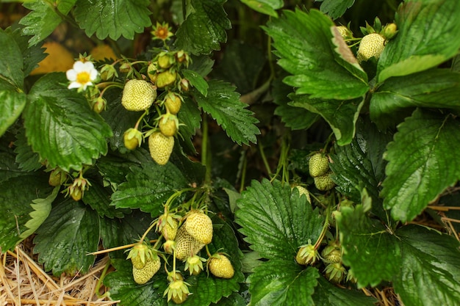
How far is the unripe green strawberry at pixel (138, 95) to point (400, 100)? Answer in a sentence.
Between the unripe green strawberry at pixel (138, 95) and point (400, 100), the distance is 19.2 cm.
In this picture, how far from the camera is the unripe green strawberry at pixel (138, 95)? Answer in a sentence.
The estimated depth of the unripe green strawberry at pixel (138, 95) from the camera is 53.4 cm.
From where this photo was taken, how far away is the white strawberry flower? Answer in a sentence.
Relative to the camera, the white strawberry flower sits at a depth of 52.8 cm.
